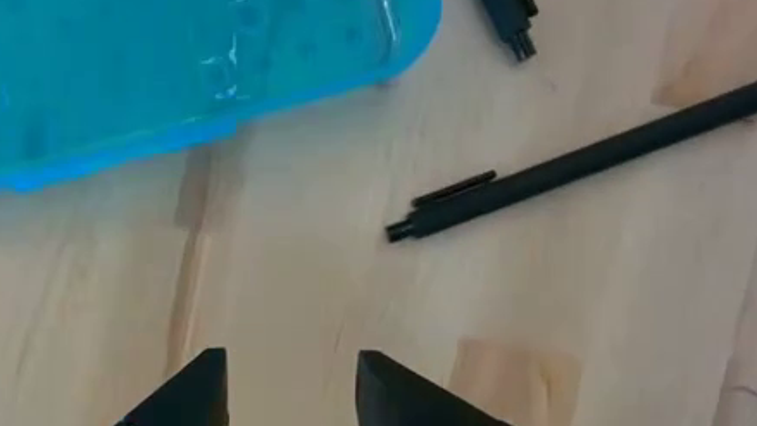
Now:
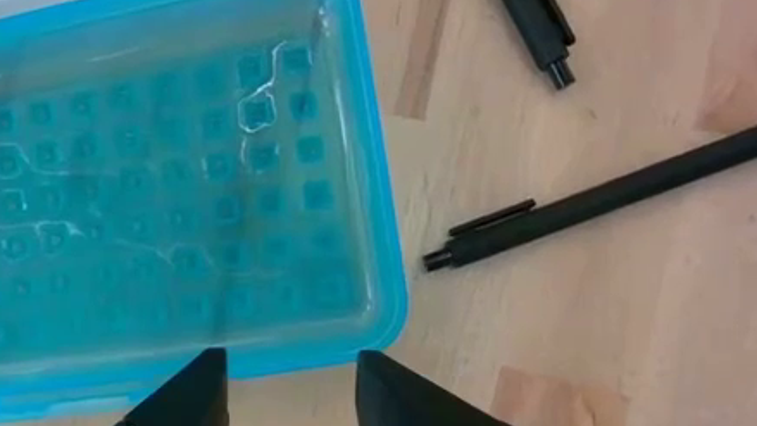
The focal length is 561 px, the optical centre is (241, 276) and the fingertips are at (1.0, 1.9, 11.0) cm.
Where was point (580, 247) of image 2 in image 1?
[539, 218]
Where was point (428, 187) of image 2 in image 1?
[391, 159]
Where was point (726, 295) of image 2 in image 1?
[675, 267]
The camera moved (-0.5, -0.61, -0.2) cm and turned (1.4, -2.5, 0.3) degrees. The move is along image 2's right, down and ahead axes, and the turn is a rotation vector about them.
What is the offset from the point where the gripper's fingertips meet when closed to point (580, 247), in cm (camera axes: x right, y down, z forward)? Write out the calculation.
Same point in image 1: (539, 218)
Lens distortion: small
With the camera's turn undone = (539, 218) rotated by (-1.4, 2.5, -0.3) degrees = (570, 229)
Shift in y = 229 - 247 = -18 px
Pixels from centre = 229 - 276 = -47 px
Depth = (focal length * move down - pixels from centre * move ahead) / shift = (561 * (-0.61) - (-47) * (-0.2)) / (-18) = (-342.21 - 9.4) / (-18) = -351.61 / (-18) = 19.5 cm
Right of the camera = (x - centre x) * depth / focal length = (580 - 241) * 19.5 / 561 = 11.8 cm
Down from the camera = (y - centre y) * depth / focal length = (247 - 276) * 19.5 / 561 = -1.0 cm
Offset = (right, down, depth) - fingertips = (11.8, -1.0, 19.5) - (1.0, 1.9, 11.0) = (10.8, -2.9, 8.5) cm
Between the fingers? no
